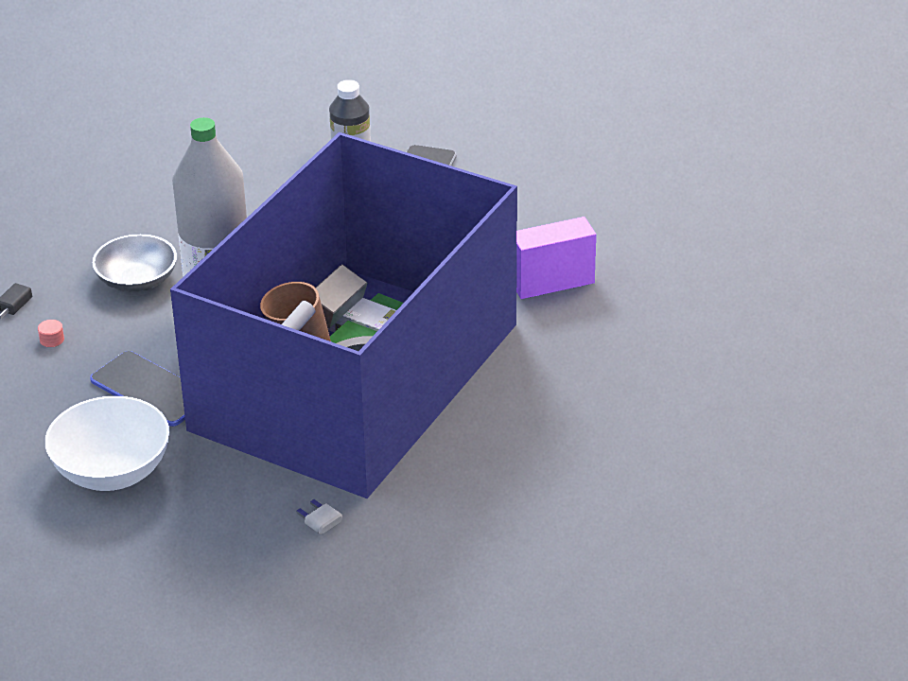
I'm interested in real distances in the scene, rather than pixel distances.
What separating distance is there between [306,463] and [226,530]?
0.429ft

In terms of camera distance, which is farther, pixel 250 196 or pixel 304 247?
pixel 250 196

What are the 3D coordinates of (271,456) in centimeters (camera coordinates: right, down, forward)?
(-22.0, 14.0, 267.1)

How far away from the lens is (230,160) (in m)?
2.73

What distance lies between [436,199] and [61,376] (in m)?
0.53

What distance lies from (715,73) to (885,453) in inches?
34.79

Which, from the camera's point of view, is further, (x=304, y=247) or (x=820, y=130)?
(x=820, y=130)

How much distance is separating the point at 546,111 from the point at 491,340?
1.908ft

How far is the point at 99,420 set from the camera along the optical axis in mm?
2701

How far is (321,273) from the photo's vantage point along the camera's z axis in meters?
2.91

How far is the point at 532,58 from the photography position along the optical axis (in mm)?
3404

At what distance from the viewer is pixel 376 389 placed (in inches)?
100.65

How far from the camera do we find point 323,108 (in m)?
3.30

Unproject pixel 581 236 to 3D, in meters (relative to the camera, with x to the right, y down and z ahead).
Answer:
(0.167, -0.136, 2.897)

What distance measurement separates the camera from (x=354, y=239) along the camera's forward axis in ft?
9.64

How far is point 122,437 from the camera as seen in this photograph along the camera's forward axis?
2701mm

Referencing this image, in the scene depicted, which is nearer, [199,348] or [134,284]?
[199,348]
